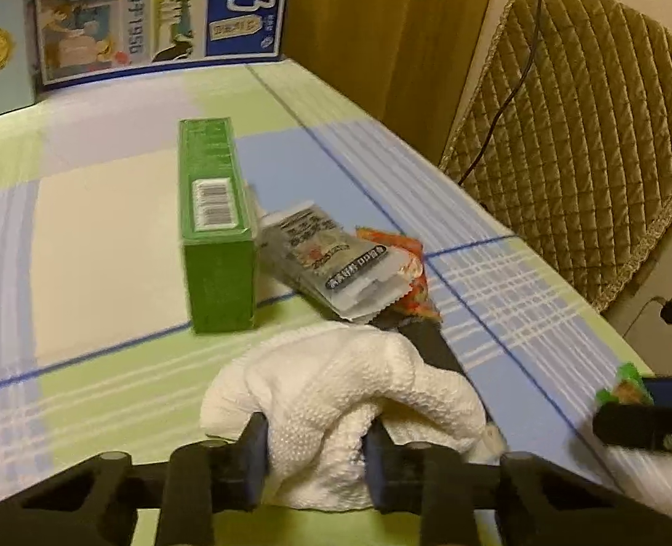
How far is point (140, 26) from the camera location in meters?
0.406

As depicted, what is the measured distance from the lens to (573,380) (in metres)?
0.224

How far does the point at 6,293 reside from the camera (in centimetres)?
20.3

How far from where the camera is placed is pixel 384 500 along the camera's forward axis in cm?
9.5

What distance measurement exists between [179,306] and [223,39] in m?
0.375

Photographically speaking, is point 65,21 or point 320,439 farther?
point 65,21

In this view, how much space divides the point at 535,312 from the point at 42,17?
511 mm

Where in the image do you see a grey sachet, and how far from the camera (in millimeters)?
(330, 259), 216 millimeters

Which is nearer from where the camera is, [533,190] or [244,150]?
[244,150]

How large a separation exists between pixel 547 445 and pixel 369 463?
0.120 meters

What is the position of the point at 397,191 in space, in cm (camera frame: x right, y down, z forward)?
(4.5, -5.9, 32.9)

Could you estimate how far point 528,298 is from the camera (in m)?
0.269

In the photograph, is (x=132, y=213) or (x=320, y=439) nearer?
(x=320, y=439)

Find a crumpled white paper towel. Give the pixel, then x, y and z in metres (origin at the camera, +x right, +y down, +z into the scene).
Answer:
(343, 397), at (0.002, 0.036, 0.131)

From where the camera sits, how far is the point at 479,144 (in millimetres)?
779

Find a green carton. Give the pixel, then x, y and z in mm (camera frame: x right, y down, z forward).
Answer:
[216, 231], at (-47, -17, 178)

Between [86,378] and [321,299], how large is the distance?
0.115 m

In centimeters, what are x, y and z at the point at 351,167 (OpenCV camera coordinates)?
(1.2, -8.1, 34.4)

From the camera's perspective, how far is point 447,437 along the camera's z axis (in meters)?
0.145

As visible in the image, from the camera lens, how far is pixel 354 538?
0.150 metres
